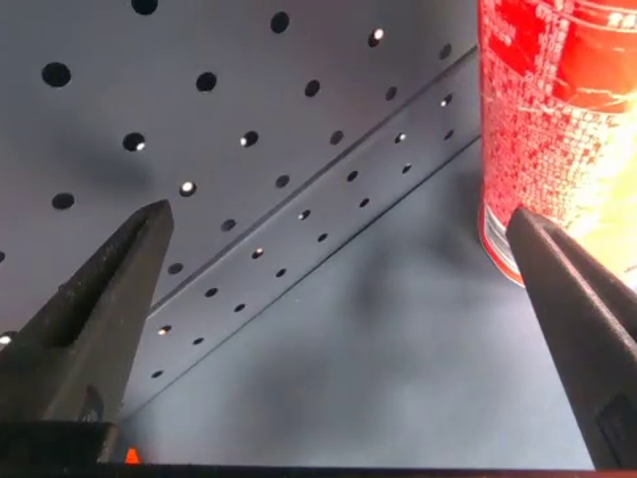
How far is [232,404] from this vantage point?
188mm

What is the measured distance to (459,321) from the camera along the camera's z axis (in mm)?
177

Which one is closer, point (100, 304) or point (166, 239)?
point (100, 304)

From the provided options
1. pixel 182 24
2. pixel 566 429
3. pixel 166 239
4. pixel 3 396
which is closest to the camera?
pixel 3 396

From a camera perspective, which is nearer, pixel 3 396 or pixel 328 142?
pixel 3 396

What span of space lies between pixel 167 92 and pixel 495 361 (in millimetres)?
146

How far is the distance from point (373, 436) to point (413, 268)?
7.0cm

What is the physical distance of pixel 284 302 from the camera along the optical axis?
201 millimetres

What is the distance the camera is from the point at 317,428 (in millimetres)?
175

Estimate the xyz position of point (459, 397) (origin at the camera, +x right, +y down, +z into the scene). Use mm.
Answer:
(54, 60, 165)

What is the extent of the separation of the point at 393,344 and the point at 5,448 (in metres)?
0.14

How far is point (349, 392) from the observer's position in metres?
0.18

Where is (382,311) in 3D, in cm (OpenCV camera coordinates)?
(2.8, 3.1, 18.7)

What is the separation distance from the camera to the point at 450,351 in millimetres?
173

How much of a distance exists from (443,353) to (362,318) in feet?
0.12

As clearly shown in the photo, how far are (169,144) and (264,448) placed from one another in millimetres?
130

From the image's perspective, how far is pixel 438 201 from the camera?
19.9cm

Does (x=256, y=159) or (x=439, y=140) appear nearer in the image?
(x=256, y=159)

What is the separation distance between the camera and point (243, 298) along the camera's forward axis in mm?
182

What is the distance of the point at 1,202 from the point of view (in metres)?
0.09

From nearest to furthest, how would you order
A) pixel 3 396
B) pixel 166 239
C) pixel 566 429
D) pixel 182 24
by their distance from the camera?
pixel 3 396 → pixel 182 24 → pixel 166 239 → pixel 566 429

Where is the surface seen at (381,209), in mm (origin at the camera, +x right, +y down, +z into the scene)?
(29, -13, 197)

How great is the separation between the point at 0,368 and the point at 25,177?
4.4cm
